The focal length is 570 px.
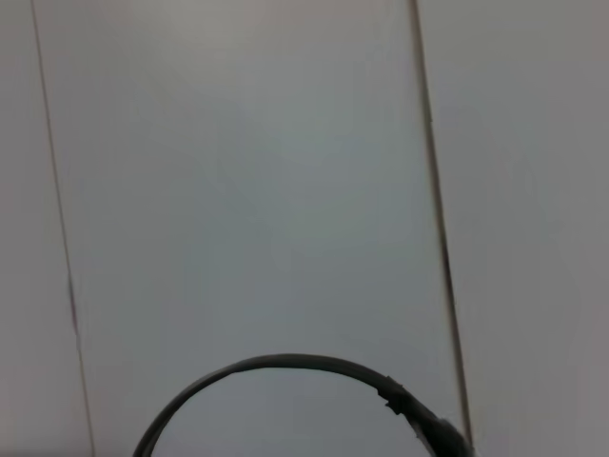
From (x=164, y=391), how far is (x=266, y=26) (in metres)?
0.35

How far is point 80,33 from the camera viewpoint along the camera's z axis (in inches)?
21.93

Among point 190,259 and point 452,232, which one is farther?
point 190,259

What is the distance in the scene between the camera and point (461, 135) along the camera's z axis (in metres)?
0.40

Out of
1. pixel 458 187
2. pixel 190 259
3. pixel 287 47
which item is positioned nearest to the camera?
pixel 458 187

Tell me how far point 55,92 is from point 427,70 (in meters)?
0.38

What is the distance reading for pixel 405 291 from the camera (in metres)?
0.44

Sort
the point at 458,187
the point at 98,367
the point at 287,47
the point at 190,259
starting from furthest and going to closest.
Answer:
the point at 98,367 → the point at 190,259 → the point at 287,47 → the point at 458,187

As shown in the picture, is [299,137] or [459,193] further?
[299,137]

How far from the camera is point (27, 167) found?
23.66 inches

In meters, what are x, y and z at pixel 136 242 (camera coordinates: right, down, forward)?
(-0.167, 0.012, 0.553)

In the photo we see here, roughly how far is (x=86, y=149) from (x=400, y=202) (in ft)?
1.06

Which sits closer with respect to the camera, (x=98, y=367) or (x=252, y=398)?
(x=252, y=398)

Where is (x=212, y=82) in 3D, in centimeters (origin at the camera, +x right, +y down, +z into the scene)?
(-8.5, -12.7, 49.9)

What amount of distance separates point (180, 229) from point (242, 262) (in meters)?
0.07

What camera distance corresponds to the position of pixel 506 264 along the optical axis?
0.40 metres

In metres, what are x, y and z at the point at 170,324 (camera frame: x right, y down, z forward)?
(-0.132, 0.089, 0.544)

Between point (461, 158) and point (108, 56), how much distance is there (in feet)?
1.14

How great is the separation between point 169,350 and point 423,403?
0.24 meters

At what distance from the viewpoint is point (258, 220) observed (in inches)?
19.34

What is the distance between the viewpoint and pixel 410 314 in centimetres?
43.7

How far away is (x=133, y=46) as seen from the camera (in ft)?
1.75

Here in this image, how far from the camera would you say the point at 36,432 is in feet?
2.06
